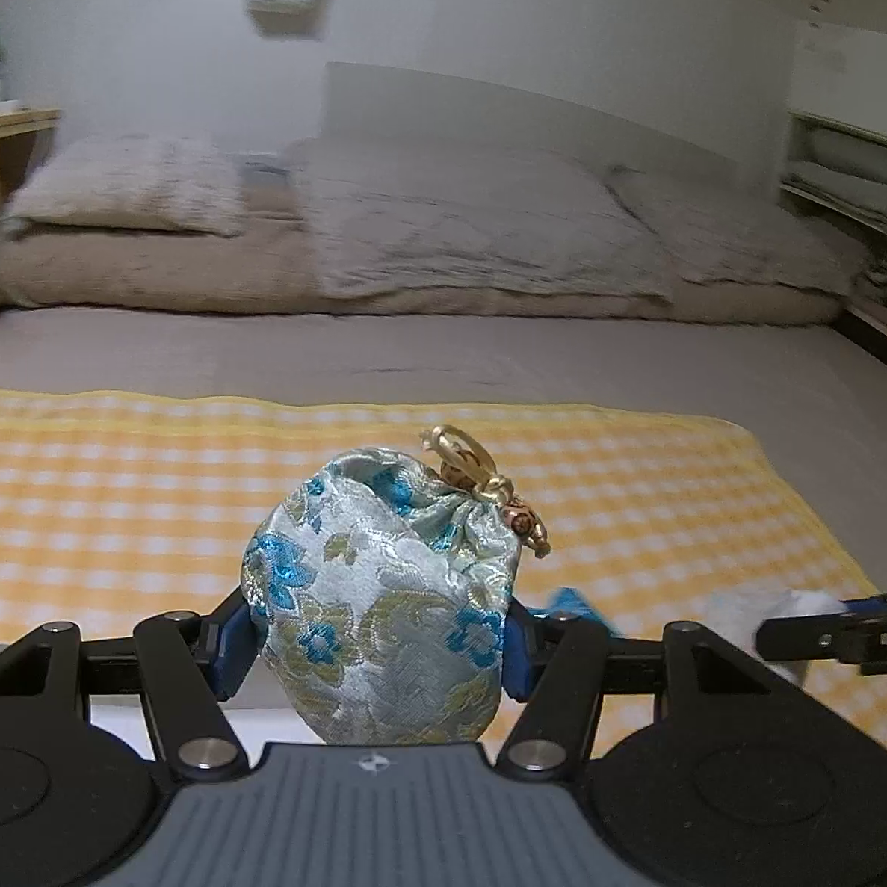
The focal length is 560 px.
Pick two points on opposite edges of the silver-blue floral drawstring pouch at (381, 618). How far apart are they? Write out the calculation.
True span ≈ 7.5 cm
Opposite edges: (288, 697), (521, 501)
Span in pixels = sqrt((521 - 288)^2 + (697 - 501)^2) = 304 px
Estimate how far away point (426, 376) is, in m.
0.69
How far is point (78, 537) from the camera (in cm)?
39.2
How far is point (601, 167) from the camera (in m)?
1.16
